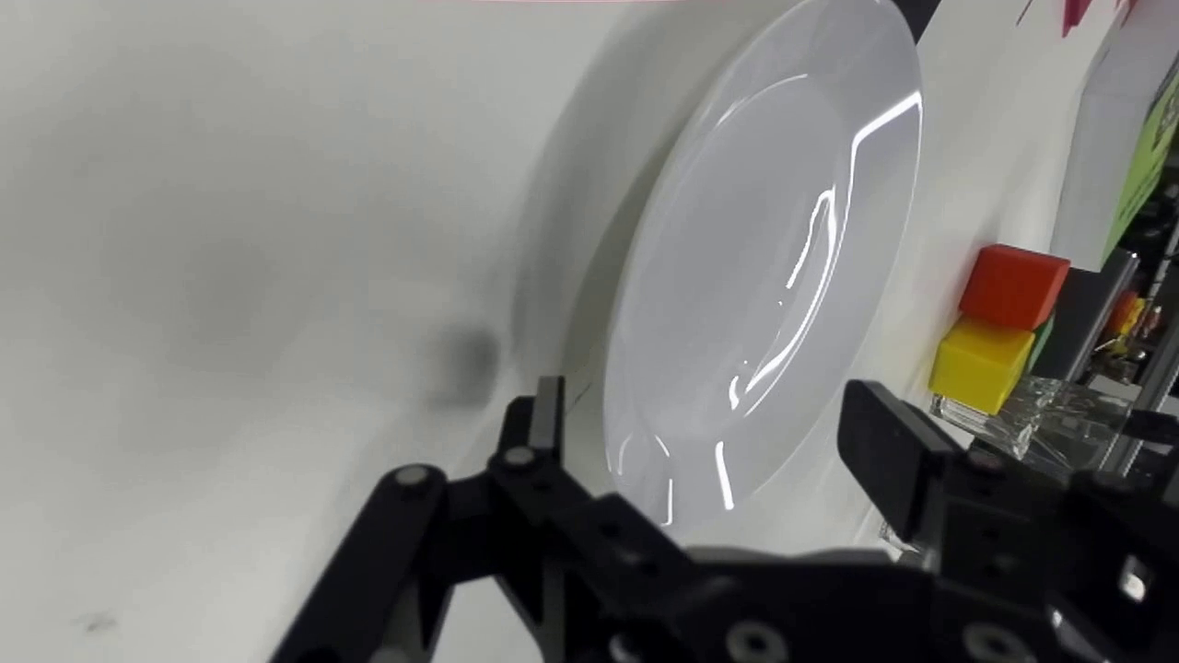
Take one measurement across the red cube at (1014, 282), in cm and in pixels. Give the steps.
Actual size ≈ 5.5 cm
Edge pixels: (1002, 324), (1025, 250)
Size in pixels = √((1025 - 1002)² + (324 - 250)²) = 77 px
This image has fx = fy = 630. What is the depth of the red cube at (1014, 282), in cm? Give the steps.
Distance from the camera = focal length · actual size / size in pixels = 630 · 5.5 / 77 = 45.0 cm
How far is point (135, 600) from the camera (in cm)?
11.7
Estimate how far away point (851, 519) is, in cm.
49.4
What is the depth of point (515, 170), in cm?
14.0
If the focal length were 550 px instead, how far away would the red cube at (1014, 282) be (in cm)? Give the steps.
Distance from the camera = focal length · actual size / size in pixels = 550 · 5.5 / 77 = 39.3 cm
